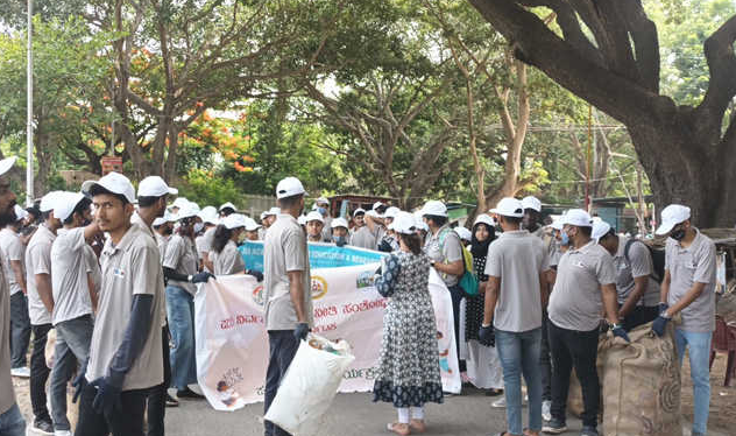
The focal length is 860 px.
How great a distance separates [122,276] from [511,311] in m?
3.56

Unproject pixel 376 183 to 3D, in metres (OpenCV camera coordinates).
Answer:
(0.36, -1.47, 36.93)

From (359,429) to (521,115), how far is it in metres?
19.8

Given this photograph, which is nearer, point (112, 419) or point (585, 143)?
point (112, 419)

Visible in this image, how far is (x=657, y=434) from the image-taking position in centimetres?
674

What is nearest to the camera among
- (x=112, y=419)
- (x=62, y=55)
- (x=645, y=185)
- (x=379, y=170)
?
(x=112, y=419)

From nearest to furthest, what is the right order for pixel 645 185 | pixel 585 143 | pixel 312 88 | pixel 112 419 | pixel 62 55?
pixel 112 419 → pixel 62 55 → pixel 312 88 → pixel 585 143 → pixel 645 185

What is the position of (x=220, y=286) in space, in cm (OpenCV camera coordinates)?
(-147, 68, 848)

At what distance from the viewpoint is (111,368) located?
4212 mm

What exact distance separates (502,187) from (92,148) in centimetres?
1553

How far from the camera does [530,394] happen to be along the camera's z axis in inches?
275

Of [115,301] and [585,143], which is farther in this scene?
[585,143]

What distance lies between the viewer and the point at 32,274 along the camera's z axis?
6748mm

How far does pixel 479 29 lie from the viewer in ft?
81.4

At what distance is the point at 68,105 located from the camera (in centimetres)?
2317

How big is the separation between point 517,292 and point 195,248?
375cm

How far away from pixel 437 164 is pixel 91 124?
16.3 metres

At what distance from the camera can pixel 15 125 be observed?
74.2 ft

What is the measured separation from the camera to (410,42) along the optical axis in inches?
1098

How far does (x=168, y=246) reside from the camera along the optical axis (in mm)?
8205

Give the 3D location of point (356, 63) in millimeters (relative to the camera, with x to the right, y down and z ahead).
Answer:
(-304, -4148, 23090)

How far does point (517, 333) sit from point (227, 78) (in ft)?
61.7

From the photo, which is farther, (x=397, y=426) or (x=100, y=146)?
(x=100, y=146)
